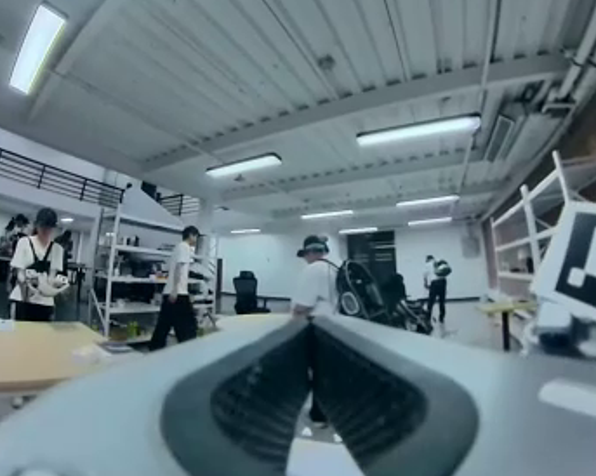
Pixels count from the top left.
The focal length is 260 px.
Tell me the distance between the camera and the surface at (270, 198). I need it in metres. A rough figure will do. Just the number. 4.4
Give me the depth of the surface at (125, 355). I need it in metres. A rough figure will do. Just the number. 1.1
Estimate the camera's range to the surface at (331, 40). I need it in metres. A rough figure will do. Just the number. 1.5
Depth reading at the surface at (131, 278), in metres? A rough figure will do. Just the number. 3.1
